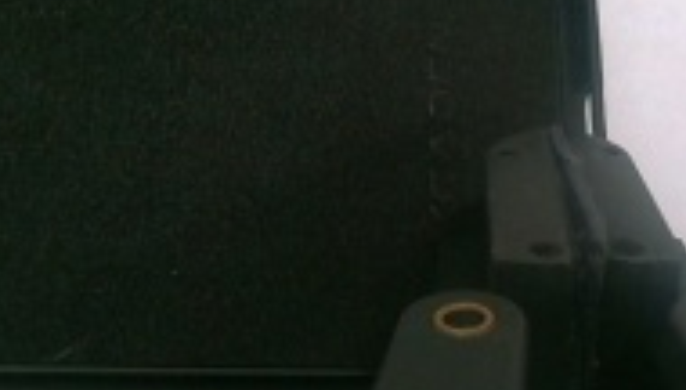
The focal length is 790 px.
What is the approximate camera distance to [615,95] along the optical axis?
0.402 feet

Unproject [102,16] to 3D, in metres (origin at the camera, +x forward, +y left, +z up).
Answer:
(0.099, 0.028, 0.021)

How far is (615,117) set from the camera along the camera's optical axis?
4.74 inches

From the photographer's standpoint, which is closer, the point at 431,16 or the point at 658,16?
the point at 431,16

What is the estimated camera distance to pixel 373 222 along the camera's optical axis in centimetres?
9.9

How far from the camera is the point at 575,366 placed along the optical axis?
0.07 meters

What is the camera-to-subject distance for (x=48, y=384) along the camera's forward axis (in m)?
0.10

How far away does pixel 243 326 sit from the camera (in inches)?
3.65

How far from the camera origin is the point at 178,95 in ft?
0.32

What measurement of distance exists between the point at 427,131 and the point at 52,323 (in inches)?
1.96

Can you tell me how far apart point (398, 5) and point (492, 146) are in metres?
0.02

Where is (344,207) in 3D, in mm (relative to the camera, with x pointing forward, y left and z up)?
(98, -1, -2)

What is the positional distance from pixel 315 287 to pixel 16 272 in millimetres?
32

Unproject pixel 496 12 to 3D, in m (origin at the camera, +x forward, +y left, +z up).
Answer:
(0.111, -0.022, 0.026)

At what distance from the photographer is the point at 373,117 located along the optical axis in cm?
10.2

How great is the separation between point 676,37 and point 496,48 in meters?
0.04

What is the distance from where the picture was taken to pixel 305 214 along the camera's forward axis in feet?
0.32

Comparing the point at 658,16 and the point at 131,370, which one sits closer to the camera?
the point at 131,370
